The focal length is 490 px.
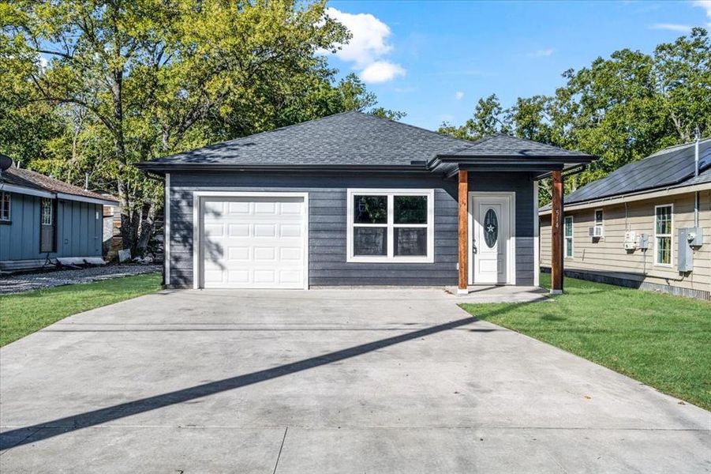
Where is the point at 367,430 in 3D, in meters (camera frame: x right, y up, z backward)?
(0.08, -1.34, -3.43)

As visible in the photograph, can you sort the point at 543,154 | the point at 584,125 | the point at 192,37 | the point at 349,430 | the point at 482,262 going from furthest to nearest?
the point at 584,125 > the point at 192,37 > the point at 482,262 > the point at 543,154 > the point at 349,430

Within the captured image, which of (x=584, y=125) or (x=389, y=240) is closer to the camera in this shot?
(x=389, y=240)

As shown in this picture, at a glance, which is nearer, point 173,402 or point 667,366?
point 173,402

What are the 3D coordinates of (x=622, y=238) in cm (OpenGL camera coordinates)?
(763, -6, -1413)

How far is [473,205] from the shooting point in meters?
11.8

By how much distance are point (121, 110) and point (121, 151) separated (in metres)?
1.76

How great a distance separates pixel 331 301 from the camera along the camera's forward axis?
9703 millimetres

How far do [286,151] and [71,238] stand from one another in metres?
13.8

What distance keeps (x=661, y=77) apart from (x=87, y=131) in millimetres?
31080

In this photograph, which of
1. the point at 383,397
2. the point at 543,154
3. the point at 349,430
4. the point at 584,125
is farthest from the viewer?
the point at 584,125

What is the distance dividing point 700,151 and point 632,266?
133 inches

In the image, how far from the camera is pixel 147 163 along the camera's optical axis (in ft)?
36.9

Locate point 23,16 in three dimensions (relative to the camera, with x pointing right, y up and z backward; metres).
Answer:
(-12.42, 8.22, -18.47)

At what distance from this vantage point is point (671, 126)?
84.5 ft

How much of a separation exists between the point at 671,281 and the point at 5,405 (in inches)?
504

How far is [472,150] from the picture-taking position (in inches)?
401

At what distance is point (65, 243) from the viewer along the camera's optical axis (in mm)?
20469

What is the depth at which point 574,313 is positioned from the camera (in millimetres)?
8250

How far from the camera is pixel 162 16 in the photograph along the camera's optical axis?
2084cm

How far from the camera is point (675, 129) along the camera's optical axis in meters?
25.8

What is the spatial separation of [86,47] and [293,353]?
19763mm

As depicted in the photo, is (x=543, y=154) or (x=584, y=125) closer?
(x=543, y=154)
